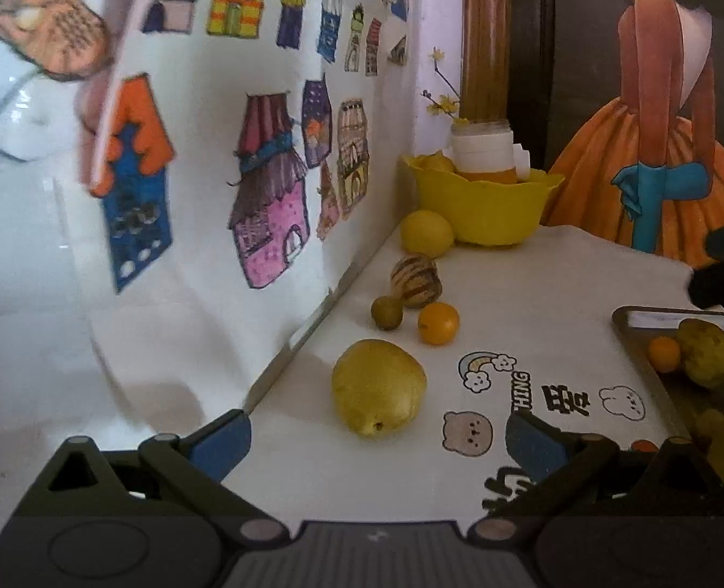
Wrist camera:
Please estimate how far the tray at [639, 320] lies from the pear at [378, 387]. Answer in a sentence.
I'd say 30.7cm.
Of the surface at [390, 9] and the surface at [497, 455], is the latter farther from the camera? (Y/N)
N
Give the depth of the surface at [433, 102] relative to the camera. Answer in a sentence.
It's 50.1cm away.
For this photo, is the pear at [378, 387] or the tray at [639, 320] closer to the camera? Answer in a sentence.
The pear is in front.
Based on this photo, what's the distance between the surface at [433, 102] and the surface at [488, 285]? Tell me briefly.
approx 27.3cm
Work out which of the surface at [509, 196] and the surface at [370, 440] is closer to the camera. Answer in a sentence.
That would be the surface at [370, 440].
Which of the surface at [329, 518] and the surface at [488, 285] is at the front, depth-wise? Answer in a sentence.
The nearer one is the surface at [329, 518].
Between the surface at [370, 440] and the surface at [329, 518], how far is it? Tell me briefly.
roughly 6.0cm
